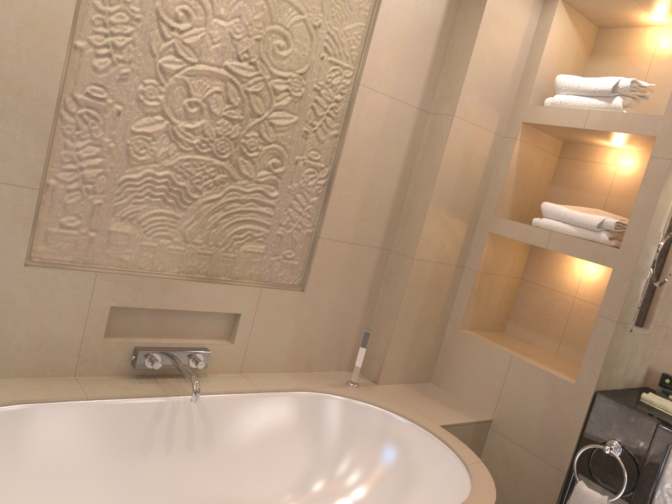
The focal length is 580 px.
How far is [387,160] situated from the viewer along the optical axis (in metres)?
2.53

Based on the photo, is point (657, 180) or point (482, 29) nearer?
point (657, 180)

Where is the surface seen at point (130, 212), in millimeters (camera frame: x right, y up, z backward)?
(-680, 130, -1931)

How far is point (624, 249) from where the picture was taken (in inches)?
88.5

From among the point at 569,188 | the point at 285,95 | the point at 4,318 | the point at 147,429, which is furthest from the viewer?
the point at 569,188

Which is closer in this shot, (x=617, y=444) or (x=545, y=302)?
(x=617, y=444)

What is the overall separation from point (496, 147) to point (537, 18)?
2.00ft

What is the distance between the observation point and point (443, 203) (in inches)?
102

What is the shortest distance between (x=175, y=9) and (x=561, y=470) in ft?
7.30

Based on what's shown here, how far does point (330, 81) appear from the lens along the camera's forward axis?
2271 millimetres

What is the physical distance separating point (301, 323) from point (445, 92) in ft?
3.88

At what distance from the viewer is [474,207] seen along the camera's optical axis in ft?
8.98

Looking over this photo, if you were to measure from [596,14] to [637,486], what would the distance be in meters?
2.02

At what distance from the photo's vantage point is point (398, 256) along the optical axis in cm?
264

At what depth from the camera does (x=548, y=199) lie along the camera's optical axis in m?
2.93

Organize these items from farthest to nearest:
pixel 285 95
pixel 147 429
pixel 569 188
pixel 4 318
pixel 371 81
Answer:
pixel 569 188 → pixel 371 81 → pixel 285 95 → pixel 147 429 → pixel 4 318

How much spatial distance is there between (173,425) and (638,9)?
8.29ft

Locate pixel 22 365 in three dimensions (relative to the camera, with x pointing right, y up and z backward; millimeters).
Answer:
(-983, -357, -1826)

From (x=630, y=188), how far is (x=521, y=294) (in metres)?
0.72

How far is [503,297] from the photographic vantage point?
9.66 ft

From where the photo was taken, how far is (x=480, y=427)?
2.56 metres

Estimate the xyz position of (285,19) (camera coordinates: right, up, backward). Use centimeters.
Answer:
(-18, 84, -209)

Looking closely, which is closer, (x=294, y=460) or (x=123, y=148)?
(x=123, y=148)
